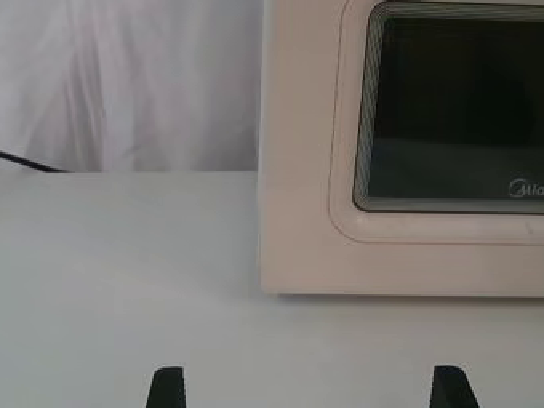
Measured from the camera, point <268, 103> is 14 inches away.
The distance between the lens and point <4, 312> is 16 inches.
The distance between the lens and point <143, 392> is 13 inches.
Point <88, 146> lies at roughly 26 inches from the camera.
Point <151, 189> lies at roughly 23 inches from the camera.
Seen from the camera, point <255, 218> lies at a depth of 21 inches.
